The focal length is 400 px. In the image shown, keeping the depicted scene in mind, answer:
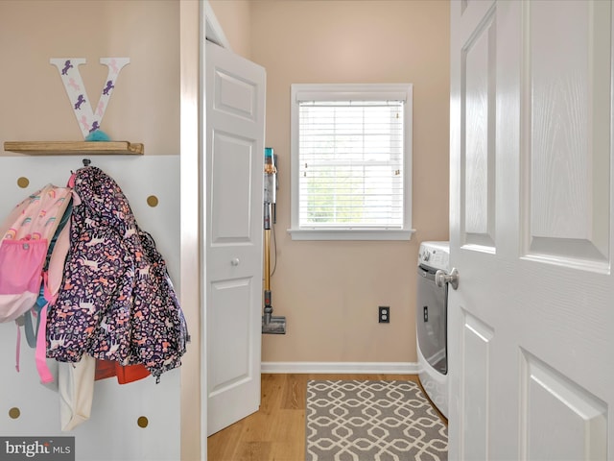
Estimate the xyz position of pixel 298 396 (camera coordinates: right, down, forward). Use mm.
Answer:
(-54, 1101, 2680)

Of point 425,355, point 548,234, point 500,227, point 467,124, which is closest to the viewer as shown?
point 548,234

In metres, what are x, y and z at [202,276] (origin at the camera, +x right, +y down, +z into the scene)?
(-0.49, 0.21, 1.89)

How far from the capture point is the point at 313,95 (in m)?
3.06

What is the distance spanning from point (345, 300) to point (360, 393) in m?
0.69

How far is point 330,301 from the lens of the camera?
3111 mm

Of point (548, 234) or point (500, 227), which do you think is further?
point (500, 227)

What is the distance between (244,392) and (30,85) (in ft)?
6.16

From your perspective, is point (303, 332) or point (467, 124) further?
point (303, 332)

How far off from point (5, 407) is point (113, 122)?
1167 millimetres

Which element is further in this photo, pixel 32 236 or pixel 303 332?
pixel 303 332

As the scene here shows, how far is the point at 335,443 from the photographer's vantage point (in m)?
2.10

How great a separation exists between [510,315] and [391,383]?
7.23 feet

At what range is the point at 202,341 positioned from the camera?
1889 millimetres

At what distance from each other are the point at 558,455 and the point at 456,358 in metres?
0.59

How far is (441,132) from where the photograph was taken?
3.09 meters

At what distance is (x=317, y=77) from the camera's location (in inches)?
121

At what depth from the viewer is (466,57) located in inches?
47.8

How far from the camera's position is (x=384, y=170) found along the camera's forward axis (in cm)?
312

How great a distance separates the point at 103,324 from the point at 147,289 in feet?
0.55

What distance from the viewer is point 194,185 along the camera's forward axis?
1.81m

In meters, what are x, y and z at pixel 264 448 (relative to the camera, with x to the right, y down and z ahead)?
(-0.22, 1.11, 2.05)

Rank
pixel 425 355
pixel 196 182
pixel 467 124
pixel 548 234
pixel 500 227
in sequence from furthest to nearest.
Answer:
pixel 425 355
pixel 196 182
pixel 467 124
pixel 500 227
pixel 548 234
